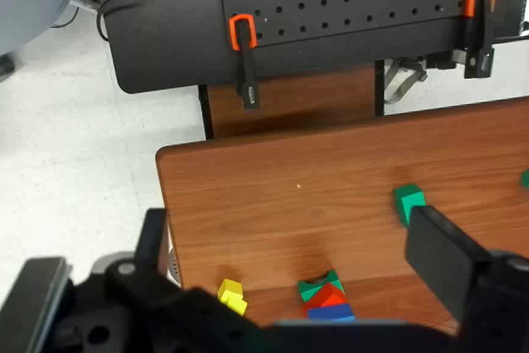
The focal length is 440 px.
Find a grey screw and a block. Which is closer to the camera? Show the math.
Grey screw: at (125, 267), depth ≈ 11.3 cm
Block: at (407, 195), depth ≈ 62.2 cm
Compare the depths: 11.3 < 62.2
Closer to the camera: grey screw
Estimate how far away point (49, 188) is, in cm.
153.4
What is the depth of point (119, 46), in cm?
54.9
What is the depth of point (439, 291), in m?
0.14
